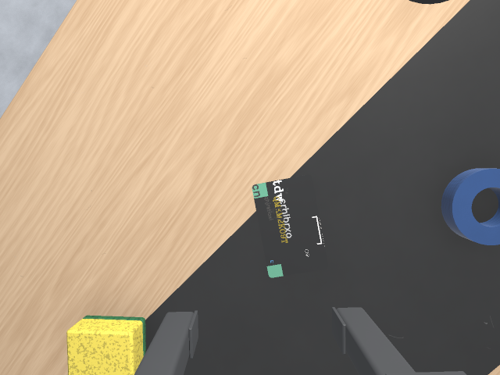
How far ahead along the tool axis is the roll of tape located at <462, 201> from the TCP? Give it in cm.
roughly 12.7 cm
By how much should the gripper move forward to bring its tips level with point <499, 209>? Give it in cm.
roughly 13.9 cm
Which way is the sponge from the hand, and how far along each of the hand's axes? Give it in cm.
left by 12.8 cm / down by 8.5 cm / forward by 14.2 cm
